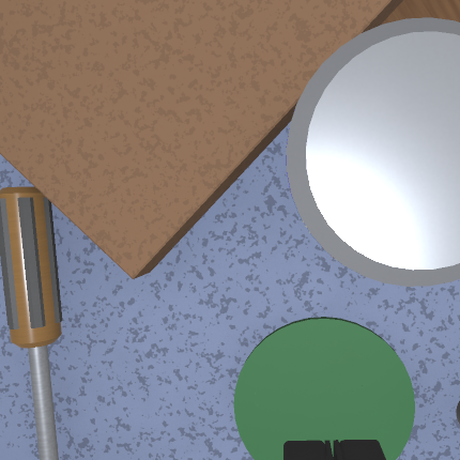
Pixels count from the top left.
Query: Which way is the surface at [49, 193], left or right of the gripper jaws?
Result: Left.
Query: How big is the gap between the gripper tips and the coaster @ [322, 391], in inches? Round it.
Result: 3 in.
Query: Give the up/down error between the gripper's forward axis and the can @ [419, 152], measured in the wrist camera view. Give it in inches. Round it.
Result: 4 in up.
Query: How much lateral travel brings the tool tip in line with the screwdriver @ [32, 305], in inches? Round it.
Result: 5 in to the left.
